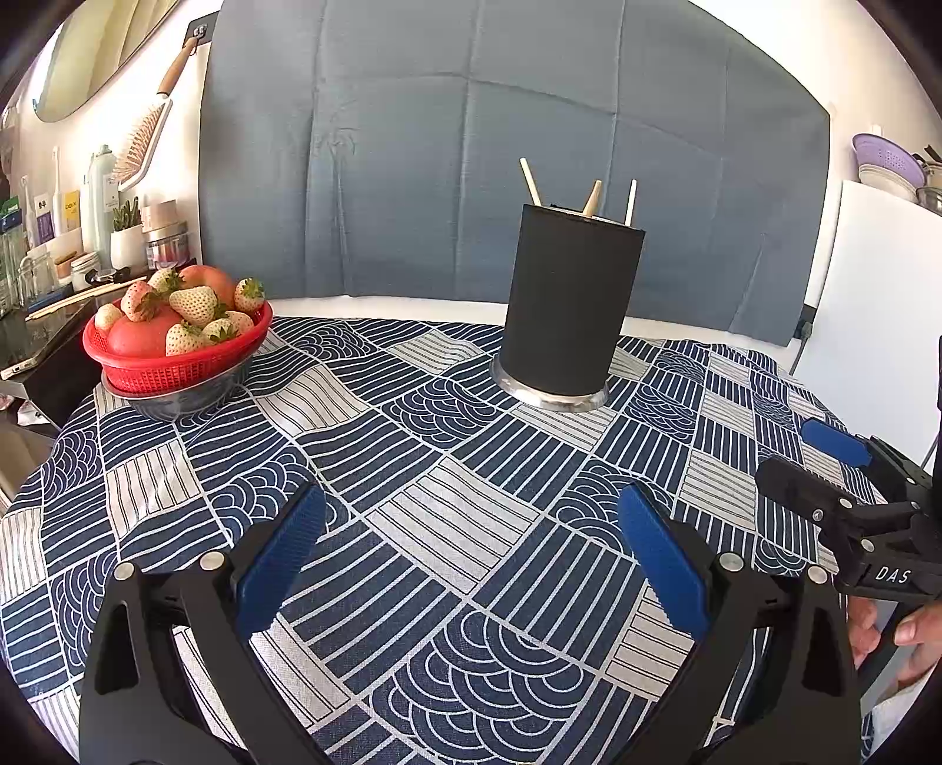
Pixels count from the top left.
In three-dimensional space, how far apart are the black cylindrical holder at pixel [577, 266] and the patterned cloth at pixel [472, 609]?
231 millimeters
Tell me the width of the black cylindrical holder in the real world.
97 millimeters
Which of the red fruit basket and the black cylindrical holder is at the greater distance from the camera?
the black cylindrical holder
